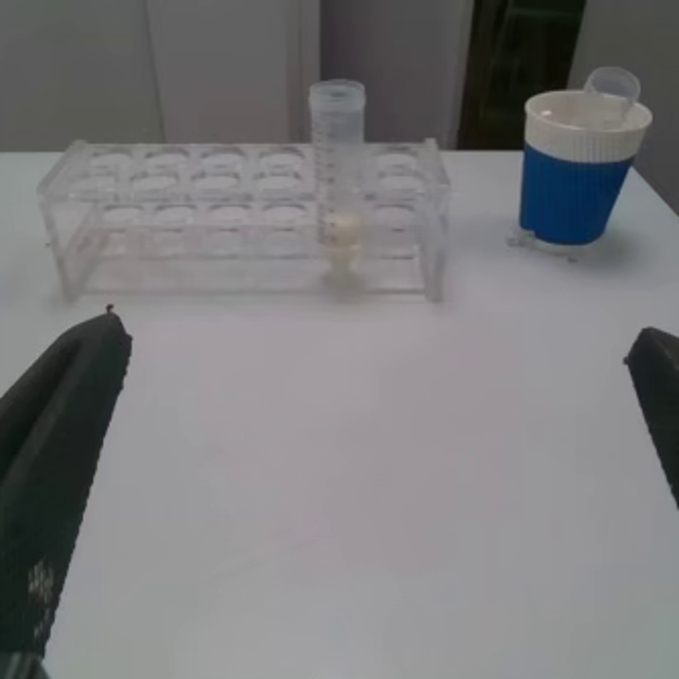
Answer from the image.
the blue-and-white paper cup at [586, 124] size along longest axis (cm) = 10
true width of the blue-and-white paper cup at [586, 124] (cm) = 6
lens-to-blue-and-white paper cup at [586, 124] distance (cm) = 43
